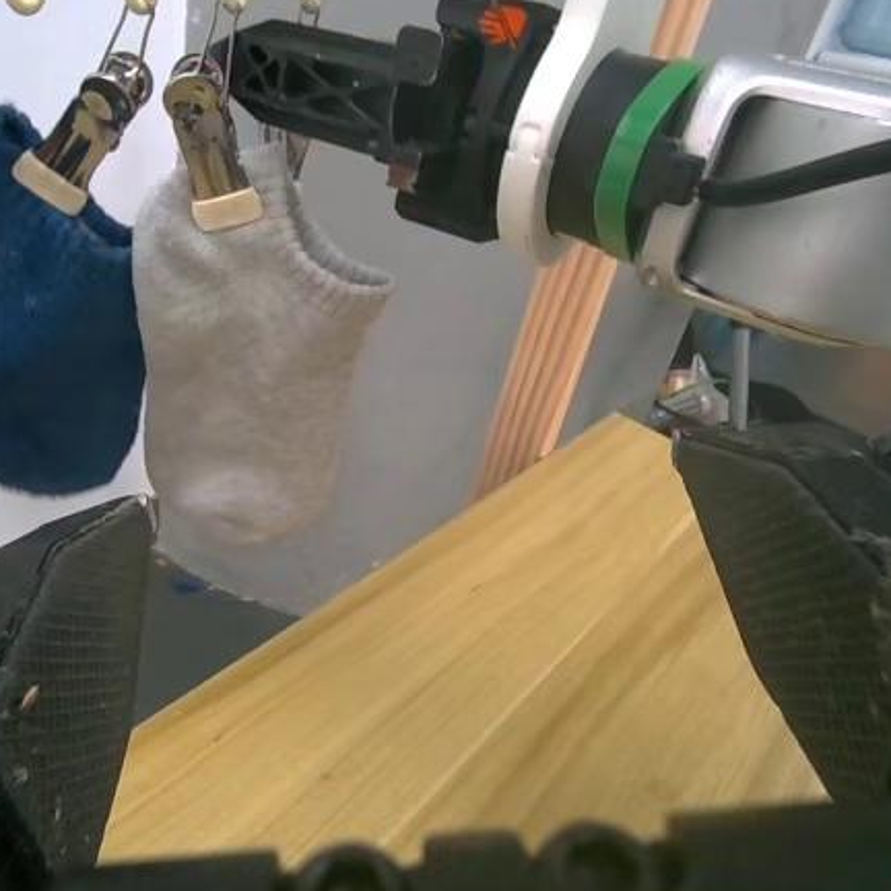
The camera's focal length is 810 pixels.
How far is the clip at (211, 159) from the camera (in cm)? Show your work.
Physical size ≈ 4.1 cm
Endpoints: (181, 58), (232, 228)
Size in pixels = √((232 − 181)² + (228 − 58)²) = 177 px
Distance = focal length × physical size / size in pixels = 810 × 4.1 / 177 = 18.8 cm
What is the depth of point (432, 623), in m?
0.367
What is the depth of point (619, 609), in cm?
40.5
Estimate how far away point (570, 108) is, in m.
0.181
